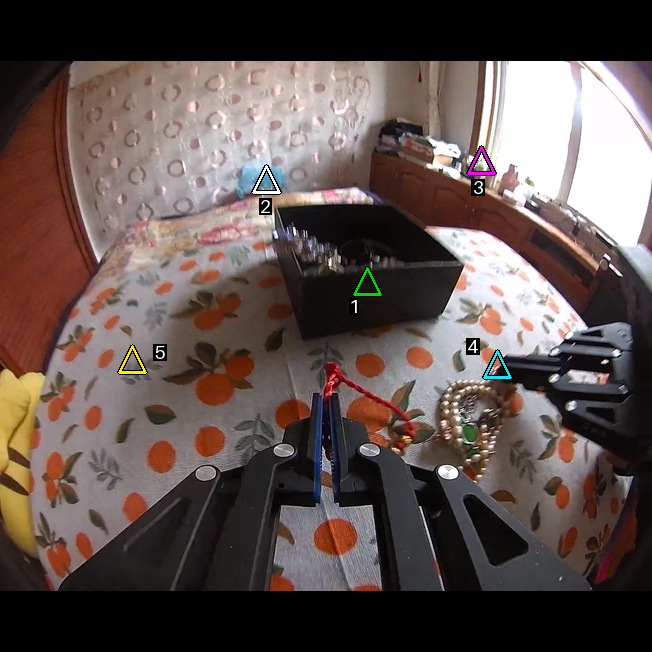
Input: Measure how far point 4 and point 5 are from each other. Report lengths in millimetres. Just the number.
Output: 298
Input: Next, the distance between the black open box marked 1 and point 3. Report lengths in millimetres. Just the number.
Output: 2013
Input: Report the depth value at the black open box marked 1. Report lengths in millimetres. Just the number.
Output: 151
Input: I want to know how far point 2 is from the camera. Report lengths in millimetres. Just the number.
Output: 1589
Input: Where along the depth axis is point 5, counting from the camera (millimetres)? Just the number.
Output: 156
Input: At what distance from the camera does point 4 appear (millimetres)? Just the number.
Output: 173
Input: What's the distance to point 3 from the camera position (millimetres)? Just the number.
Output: 1223
